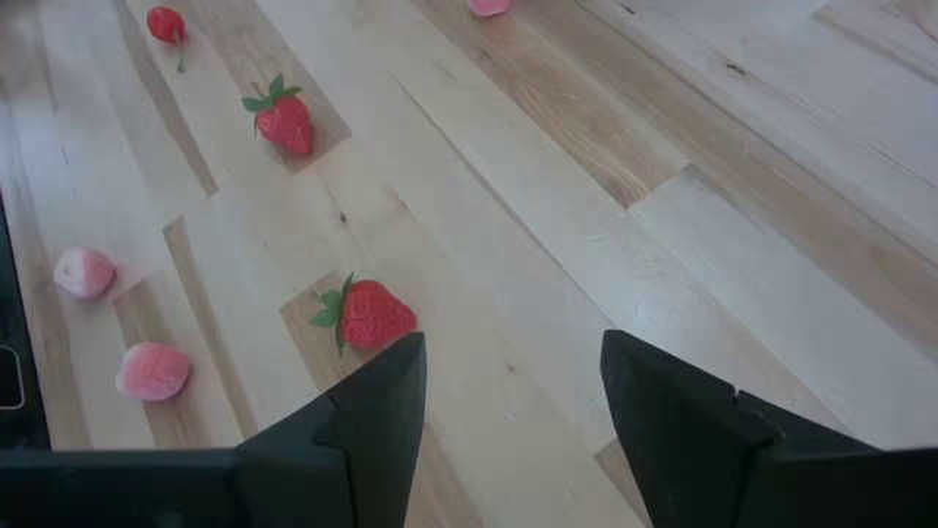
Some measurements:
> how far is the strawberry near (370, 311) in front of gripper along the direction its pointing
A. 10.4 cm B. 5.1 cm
A
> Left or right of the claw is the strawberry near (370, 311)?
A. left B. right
A
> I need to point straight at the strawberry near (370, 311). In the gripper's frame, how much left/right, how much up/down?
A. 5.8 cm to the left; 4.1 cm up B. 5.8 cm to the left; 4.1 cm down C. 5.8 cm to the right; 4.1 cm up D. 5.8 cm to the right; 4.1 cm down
B
